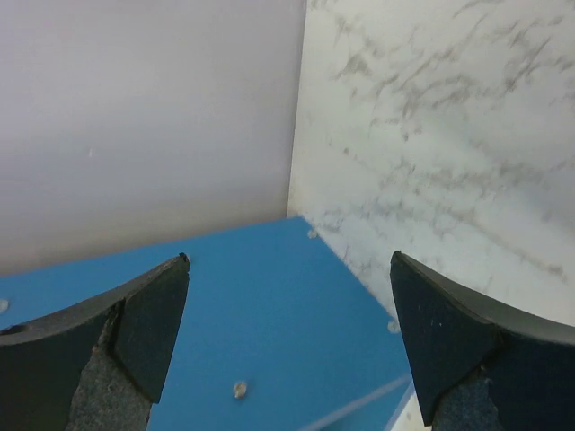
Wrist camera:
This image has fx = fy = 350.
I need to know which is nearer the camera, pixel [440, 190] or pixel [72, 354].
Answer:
pixel [72, 354]
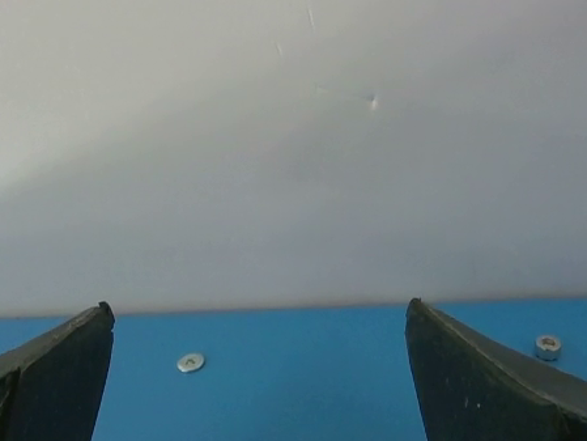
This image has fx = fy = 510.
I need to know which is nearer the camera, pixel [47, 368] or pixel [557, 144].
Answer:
pixel [47, 368]
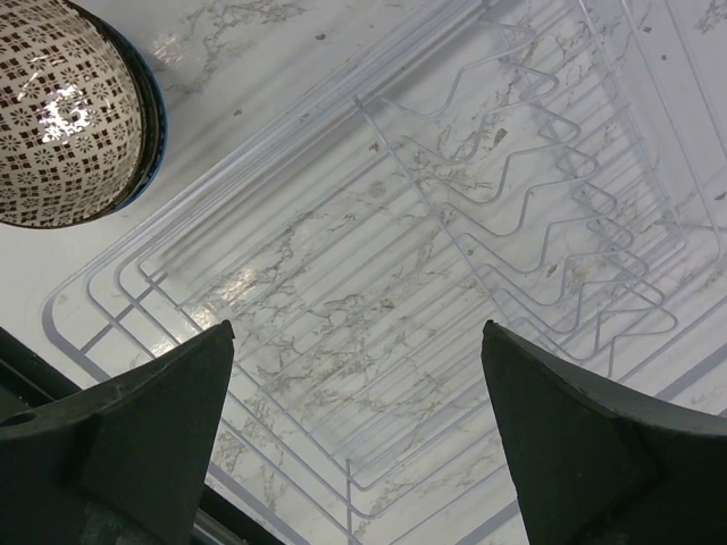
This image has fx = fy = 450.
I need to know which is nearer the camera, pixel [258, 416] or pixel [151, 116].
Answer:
pixel [151, 116]
